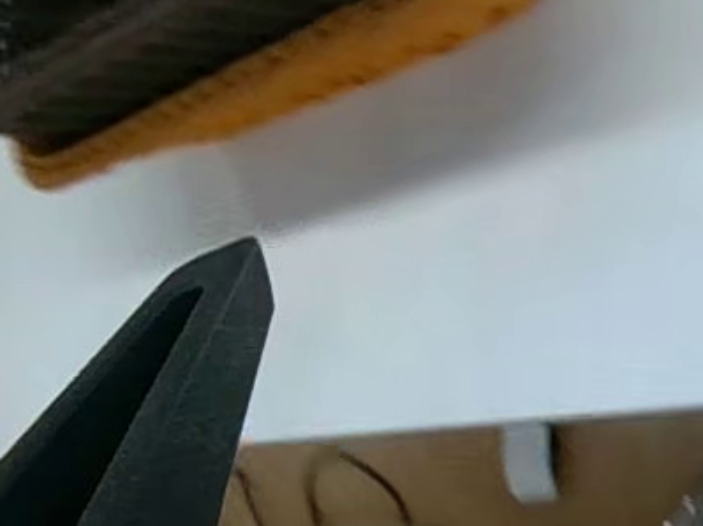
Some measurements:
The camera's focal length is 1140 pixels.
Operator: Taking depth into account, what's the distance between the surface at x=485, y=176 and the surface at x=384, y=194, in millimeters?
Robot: Approximately 65 millimeters.
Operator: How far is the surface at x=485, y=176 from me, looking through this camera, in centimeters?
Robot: 55.0 centimeters or so.
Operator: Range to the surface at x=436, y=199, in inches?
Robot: Somewhere near 22.4 inches.
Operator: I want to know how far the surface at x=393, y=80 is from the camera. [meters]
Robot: The depth is 0.597 meters.
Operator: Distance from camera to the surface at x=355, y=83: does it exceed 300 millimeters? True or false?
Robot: True.
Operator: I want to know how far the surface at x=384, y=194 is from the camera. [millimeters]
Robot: About 596 millimeters.
